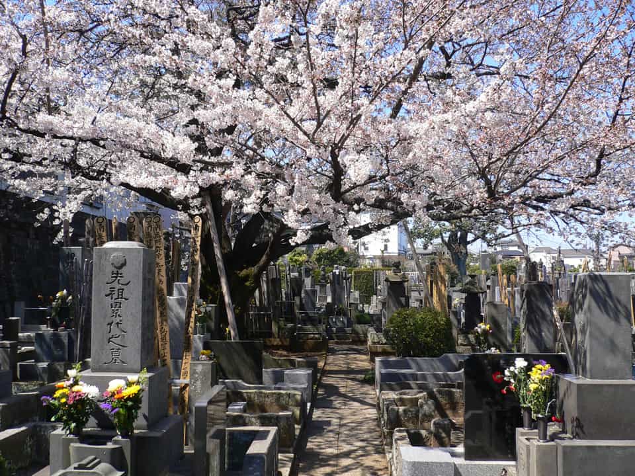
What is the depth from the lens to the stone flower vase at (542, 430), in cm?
509.0
